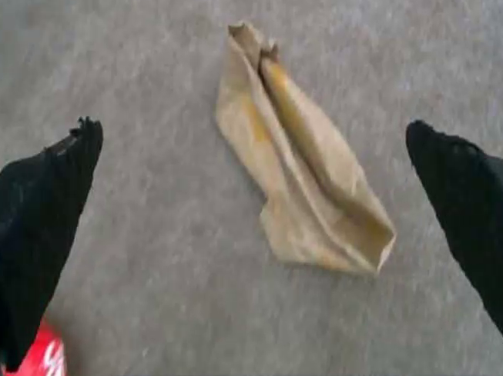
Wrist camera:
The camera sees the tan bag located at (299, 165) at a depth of 29.6 cm.
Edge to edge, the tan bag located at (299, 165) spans 7.9 cm.
